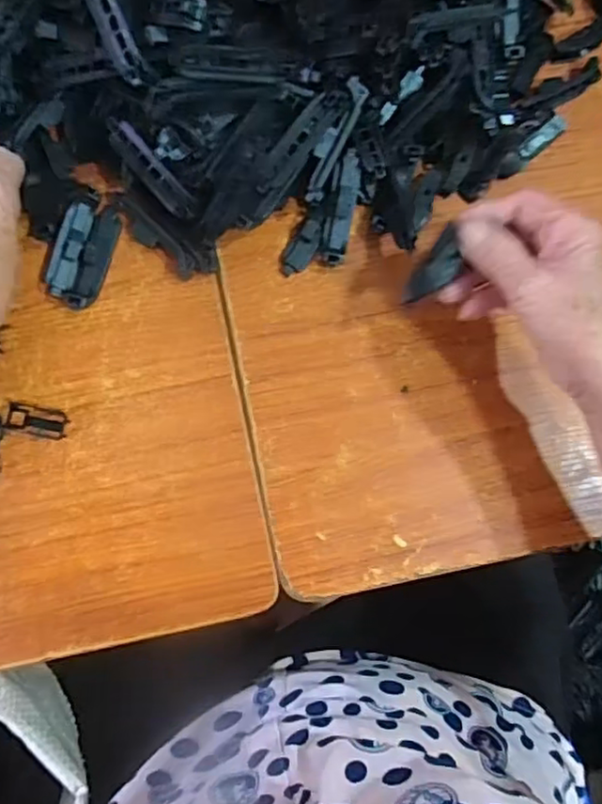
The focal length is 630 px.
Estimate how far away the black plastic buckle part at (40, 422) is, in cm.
41.7
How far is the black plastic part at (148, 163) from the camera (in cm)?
39.4
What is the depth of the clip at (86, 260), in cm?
42.3
